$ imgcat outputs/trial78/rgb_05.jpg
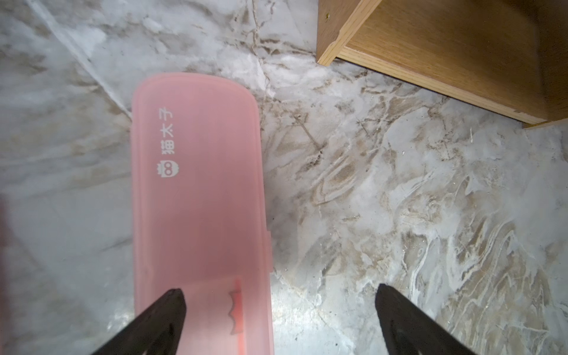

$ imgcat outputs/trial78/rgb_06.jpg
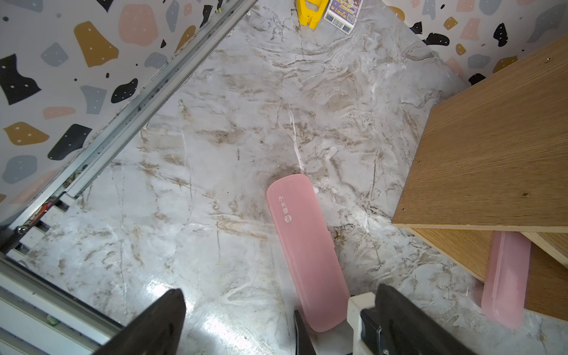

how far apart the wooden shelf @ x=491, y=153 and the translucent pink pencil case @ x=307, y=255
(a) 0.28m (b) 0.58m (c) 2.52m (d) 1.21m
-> a
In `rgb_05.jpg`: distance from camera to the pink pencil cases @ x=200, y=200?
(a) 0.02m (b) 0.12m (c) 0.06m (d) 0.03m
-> b
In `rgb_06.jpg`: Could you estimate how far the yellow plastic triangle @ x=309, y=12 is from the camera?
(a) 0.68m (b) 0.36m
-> b
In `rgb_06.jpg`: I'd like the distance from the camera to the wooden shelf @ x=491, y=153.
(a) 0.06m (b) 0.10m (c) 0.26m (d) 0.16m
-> c
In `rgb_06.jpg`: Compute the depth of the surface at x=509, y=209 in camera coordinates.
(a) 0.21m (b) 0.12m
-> a
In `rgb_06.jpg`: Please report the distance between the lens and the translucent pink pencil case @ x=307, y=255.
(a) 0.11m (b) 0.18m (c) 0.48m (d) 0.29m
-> d
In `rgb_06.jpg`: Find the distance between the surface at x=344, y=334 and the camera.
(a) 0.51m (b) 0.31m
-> b
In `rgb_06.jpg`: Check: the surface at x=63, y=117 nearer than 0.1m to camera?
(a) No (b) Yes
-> a
